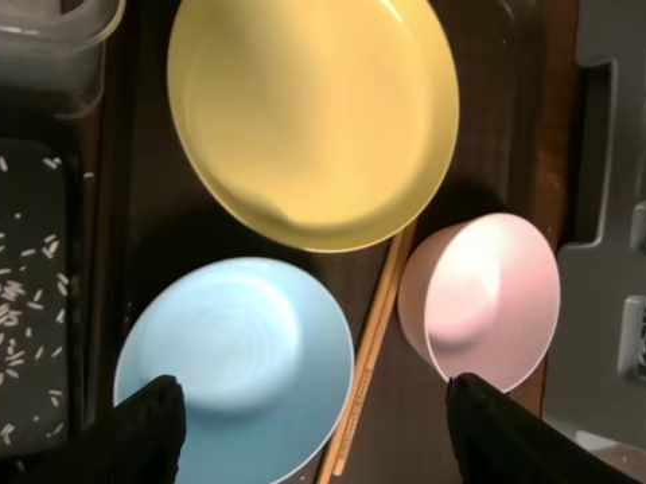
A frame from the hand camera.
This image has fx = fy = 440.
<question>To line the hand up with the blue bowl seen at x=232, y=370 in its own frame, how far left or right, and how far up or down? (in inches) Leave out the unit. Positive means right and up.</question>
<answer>-1.9, -4.2</answer>
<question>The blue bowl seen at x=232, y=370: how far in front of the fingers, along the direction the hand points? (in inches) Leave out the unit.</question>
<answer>5.0</answer>
